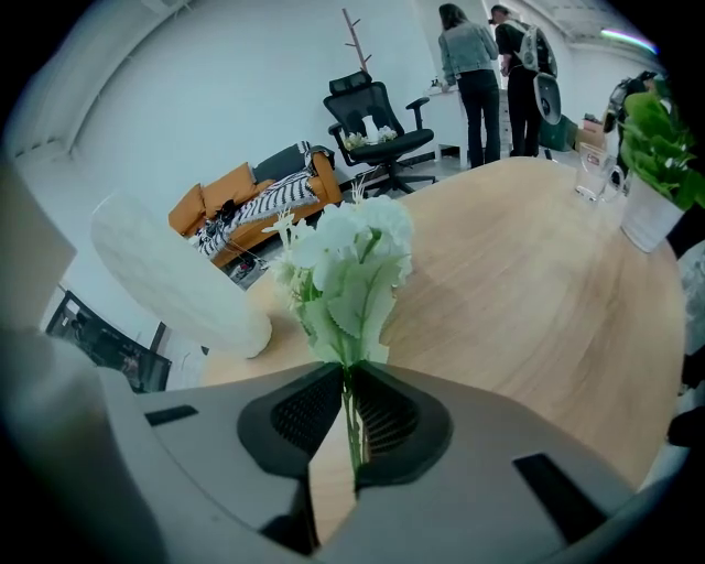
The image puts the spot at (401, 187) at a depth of 1092 mm.
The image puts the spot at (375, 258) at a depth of 102 mm.
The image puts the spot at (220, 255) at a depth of 1168 mm.
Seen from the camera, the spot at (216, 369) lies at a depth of 182 mm.
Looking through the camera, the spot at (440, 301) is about 146 mm away.
